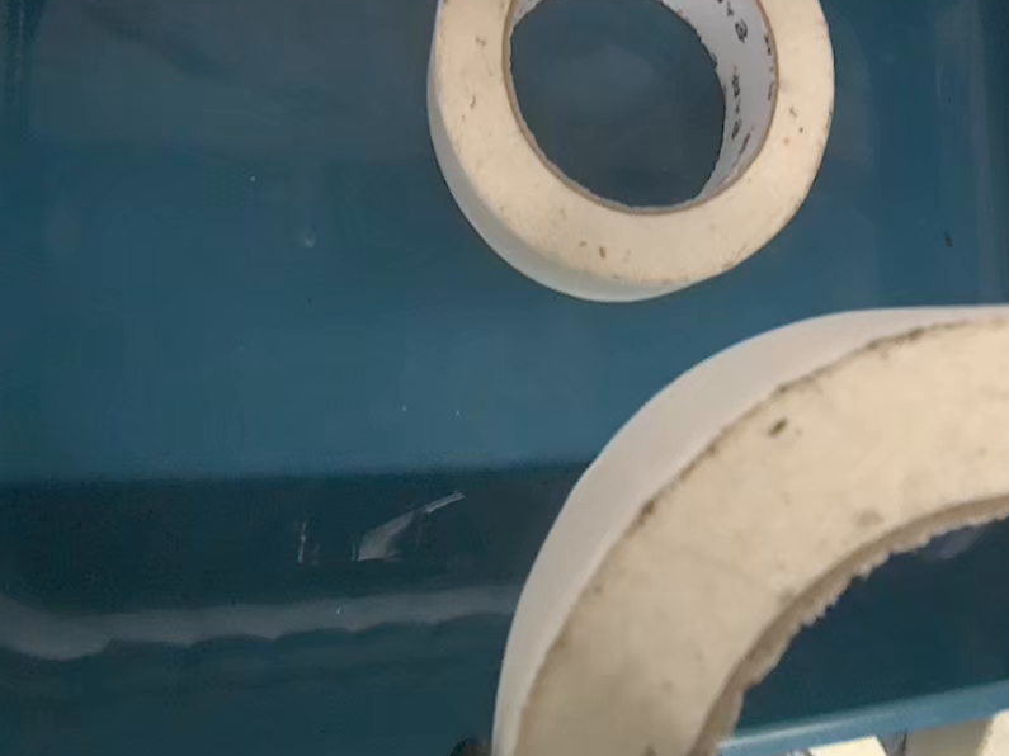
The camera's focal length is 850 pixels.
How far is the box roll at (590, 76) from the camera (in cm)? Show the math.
Actual size ~ 11.5 cm
Opposite edges: (428, 76), (834, 76)
Size in the image = 834 - 428 = 406 px
Distance from the camera = focal length * actual size / size in the image = 850 * 11.5 / 406 = 24.1 cm
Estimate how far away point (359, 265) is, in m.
0.251
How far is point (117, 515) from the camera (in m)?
0.233
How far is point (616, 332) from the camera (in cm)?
26.8
